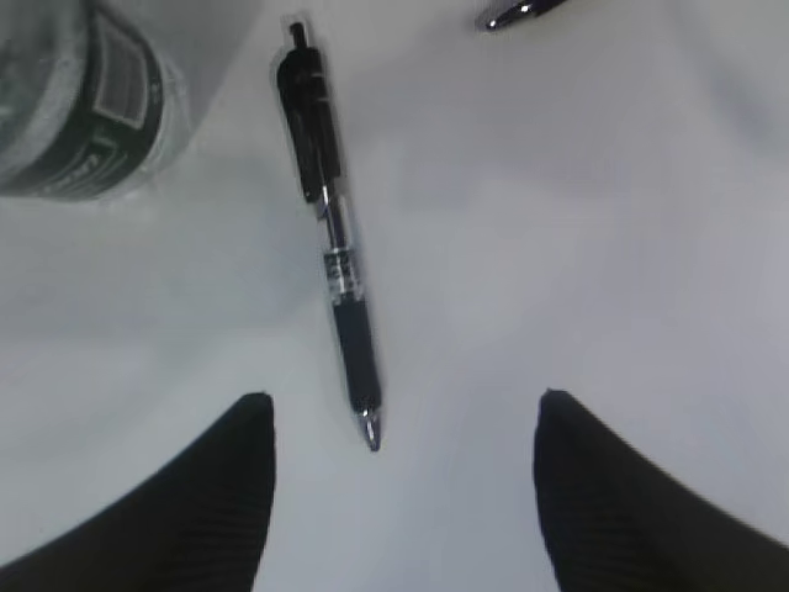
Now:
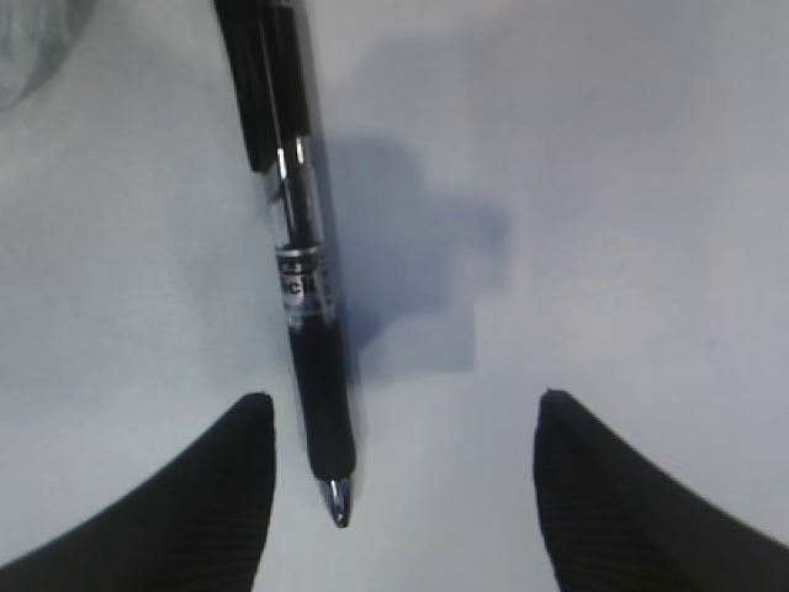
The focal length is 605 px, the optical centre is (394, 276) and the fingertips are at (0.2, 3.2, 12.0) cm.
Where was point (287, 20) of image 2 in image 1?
[326, 108]
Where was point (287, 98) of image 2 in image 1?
[328, 154]
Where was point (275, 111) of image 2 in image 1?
[320, 164]
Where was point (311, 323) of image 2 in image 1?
[346, 297]
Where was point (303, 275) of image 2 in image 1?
[342, 265]
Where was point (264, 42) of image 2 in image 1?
[313, 123]
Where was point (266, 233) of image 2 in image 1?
[315, 244]
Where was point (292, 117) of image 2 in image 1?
[330, 165]
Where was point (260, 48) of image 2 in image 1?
[310, 126]
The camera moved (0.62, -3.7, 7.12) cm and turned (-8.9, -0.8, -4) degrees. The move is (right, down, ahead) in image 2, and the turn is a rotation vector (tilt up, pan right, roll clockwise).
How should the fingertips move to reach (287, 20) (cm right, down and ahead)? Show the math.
Match in image 1: (326, 108)
Lens distortion: small
With the camera's turn undone = (326, 108) rotated by (8.9, 0.8, 4) degrees = (347, -3)
Shift in x = 347 - 287 = 60 px
Pixels from centre = 347 - 394 = -47 px
Depth = (focal length * move right - pixels from centre * move ahead) / shift = (605 * 0.62 - (-47) * 7.12) / 60 = (375.1 - (-334.64)) / 60 = 709.74 / 60 = 11.8 cm
Right of the camera = (x - centre x) * depth / focal length = (287 - 394) * 11.8 / 605 = -2.1 cm
Down from the camera = (y - centre y) * depth / focal length = (20 - 276) * 11.8 / 605 = -5.0 cm
From the fingertips = (right, down, depth) - fingertips = (-2.1, -5.0, 11.8) - (0.2, 3.2, 12.0) = (-2.3, -8.2, -0.2) cm
Is that point where the fingertips would close? no
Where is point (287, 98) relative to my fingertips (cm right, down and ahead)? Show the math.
Match in image 1: (328, 154)
Lens distortion: small
With the camera's turn undone = (328, 154) rotated by (8.9, 0.8, 4) degrees = (346, 48)
Shift in x = 346 - 287 = 59 px
Pixels from centre = 346 - 394 = -48 px
Depth = (focal length * move right - pixels from centre * move ahead) / shift = (605 * 0.62 - (-48) * 7.12) / 59 = (375.1 - (-341.76)) / 59 = 716.86 / 59 = 12.2 cm
Right of the camera = (x - centre x) * depth / focal length = (287 - 394) * 12.2 / 605 = -2.2 cm
Down from the camera = (y - centre y) * depth / focal length = (98 - 276) * 12.2 / 605 = -3.6 cm
From the fingertips = (right, down, depth) - fingertips = (-2.2, -3.6, 12.2) - (0.2, 3.2, 12.0) = (-2.4, -6.8, 0.2) cm
Is that point where the fingertips would close? no
